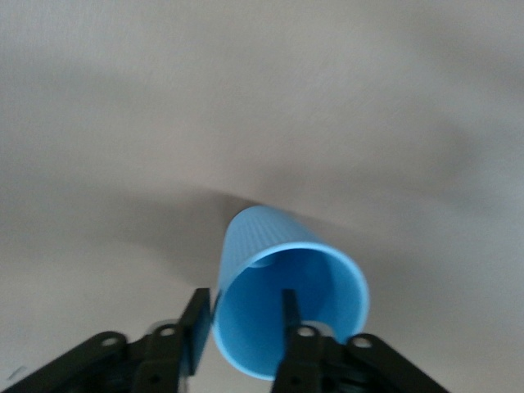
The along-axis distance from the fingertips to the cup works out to 2 cm.
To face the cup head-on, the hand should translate 5 cm right and 1 cm up.
